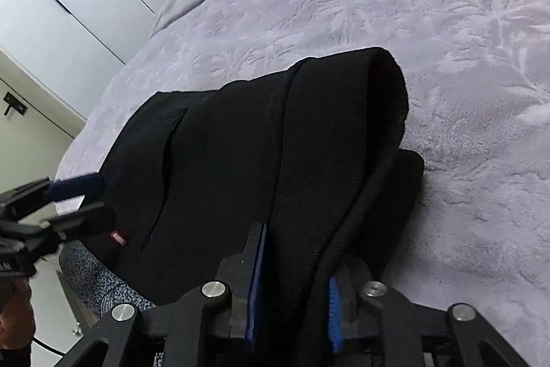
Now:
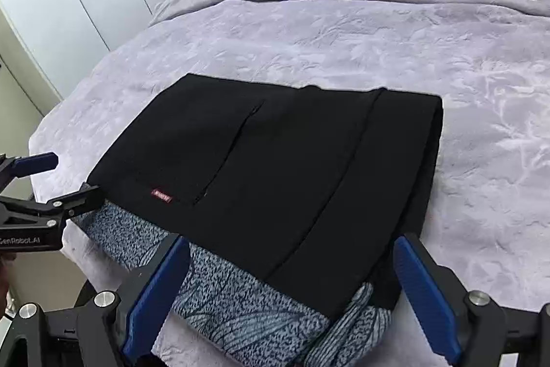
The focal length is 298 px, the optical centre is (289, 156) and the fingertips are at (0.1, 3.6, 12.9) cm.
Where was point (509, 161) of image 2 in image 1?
[539, 142]
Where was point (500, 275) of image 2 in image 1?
[522, 322]
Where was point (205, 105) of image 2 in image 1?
[146, 128]
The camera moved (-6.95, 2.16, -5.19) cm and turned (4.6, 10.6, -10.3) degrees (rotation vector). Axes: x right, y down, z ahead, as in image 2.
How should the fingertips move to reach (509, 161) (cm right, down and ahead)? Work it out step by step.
Same point in image 1: (539, 142)
Lens distortion: too large to triangulate
Depth: about 19.8 cm
Right of the camera: about 18.3 cm
Down from the camera: about 0.4 cm
Offset = (right, down, depth) - fingertips = (18.3, 0.4, 19.8) - (0.1, 3.6, 12.9) = (18.2, -3.2, 6.9) cm
Between the fingers? no
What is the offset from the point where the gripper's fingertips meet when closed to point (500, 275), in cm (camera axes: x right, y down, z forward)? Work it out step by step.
Same point in image 1: (522, 322)
Lens distortion: too large to triangulate
Depth: about 15.2 cm
Right of the camera: about 14.3 cm
Down from the camera: about 8.0 cm
Offset = (right, down, depth) - fingertips = (14.3, 8.0, 15.2) - (0.1, 3.6, 12.9) = (14.2, 4.4, 2.3) cm
Between the fingers? no
